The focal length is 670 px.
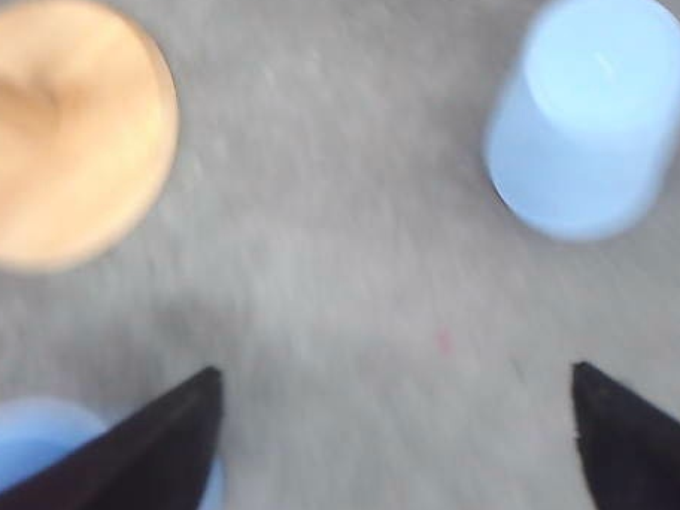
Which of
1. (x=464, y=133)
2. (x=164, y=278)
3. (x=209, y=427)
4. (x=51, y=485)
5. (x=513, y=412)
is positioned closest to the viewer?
(x=51, y=485)

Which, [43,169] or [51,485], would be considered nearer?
[51,485]

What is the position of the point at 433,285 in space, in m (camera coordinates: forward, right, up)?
(0.335, 0.047, -0.015)

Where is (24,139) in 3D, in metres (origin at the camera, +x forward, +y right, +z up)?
(0.366, -0.163, 0.061)

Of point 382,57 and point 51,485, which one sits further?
point 382,57

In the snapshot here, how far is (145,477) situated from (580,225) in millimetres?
263

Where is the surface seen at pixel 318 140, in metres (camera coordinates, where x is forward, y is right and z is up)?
(0.359, -0.012, 0.061)

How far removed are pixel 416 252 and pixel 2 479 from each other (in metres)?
0.202

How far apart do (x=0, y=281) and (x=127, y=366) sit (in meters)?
0.089

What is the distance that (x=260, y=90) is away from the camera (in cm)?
37.1

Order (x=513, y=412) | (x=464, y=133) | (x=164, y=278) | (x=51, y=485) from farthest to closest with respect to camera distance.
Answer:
(x=164, y=278), (x=464, y=133), (x=513, y=412), (x=51, y=485)

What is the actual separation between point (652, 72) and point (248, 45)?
0.746 feet

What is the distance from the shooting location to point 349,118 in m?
0.357

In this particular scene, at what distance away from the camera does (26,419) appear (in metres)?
0.257

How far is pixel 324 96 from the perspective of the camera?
1.188ft

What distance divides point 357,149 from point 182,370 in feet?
0.475

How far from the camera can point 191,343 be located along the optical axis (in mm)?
358

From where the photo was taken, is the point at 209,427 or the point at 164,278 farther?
the point at 164,278

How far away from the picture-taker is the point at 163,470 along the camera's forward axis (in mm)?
101

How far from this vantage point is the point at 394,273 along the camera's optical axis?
340mm

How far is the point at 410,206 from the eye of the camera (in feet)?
1.127

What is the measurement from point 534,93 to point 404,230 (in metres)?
0.127

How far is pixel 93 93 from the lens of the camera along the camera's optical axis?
1.239 ft
